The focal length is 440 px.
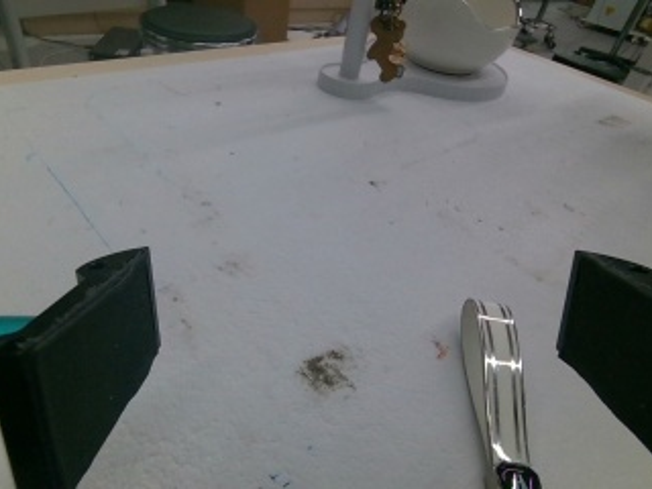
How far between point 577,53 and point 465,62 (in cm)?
360.4

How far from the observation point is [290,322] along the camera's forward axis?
20.2cm

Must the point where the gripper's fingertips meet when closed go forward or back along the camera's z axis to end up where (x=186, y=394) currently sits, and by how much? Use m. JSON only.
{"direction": "forward", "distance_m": 0.053}

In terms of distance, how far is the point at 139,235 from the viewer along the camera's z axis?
0.229m

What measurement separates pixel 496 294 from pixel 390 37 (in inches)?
10.15

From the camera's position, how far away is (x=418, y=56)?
1.544 ft

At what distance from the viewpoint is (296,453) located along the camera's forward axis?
15.7 cm

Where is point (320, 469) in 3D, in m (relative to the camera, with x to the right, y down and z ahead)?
(-0.002, 0.079, 0.154)

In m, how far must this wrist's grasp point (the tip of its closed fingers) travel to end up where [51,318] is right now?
0.070

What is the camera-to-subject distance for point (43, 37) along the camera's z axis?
2101 millimetres

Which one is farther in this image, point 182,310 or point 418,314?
point 418,314

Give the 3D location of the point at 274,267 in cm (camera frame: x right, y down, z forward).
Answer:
(-2.7, 1.2, 22.7)

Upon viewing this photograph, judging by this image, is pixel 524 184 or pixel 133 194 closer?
pixel 133 194

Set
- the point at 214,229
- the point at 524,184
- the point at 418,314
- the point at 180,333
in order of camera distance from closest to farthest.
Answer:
the point at 180,333
the point at 418,314
the point at 214,229
the point at 524,184

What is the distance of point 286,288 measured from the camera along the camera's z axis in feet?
0.715

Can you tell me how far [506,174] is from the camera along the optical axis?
0.354 m

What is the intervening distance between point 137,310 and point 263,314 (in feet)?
0.404

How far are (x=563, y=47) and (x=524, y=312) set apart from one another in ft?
13.634

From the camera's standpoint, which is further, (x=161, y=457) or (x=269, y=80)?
(x=269, y=80)

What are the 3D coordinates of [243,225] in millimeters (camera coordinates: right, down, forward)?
(-47, -11, 250)

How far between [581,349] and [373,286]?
0.140 meters

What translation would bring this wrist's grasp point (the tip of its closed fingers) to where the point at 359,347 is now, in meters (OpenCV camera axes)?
(0.008, 0.038, 0.084)

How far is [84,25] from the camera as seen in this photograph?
2.205 metres

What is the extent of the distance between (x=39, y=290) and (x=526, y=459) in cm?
21.0

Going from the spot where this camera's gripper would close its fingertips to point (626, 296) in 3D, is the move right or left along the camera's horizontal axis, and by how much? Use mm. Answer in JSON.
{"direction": "right", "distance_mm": 48}

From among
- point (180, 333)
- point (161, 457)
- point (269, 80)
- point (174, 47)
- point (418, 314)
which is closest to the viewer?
point (161, 457)

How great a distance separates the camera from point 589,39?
392.4 centimetres
